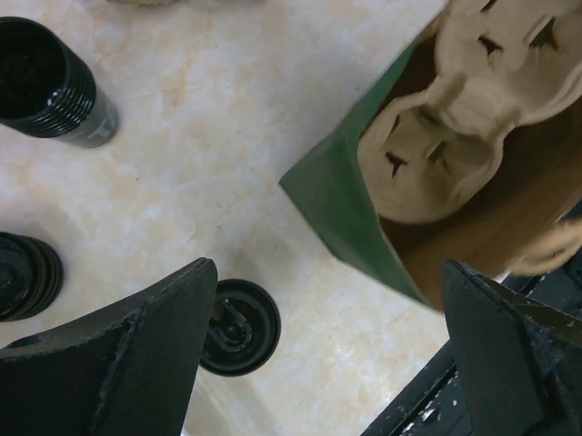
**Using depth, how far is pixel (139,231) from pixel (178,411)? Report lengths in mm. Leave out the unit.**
381

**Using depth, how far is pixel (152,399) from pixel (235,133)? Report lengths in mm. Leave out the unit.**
411

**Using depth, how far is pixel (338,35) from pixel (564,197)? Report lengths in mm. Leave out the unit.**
358

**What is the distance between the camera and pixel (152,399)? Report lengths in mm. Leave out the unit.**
99

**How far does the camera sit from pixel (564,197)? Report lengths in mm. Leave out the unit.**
237

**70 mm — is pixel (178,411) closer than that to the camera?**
No

